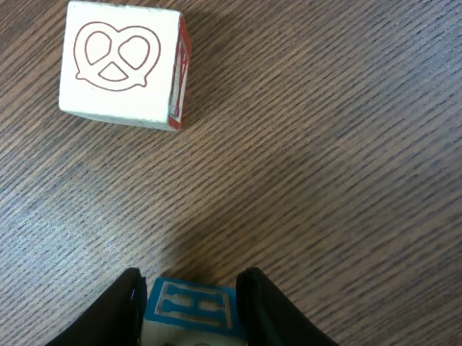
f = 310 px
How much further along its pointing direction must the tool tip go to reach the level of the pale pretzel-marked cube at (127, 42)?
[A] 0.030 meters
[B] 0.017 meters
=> B
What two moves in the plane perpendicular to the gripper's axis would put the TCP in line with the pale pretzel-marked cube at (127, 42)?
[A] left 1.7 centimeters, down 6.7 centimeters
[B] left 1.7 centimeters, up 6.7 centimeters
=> B
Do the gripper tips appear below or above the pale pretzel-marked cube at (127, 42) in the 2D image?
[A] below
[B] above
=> A
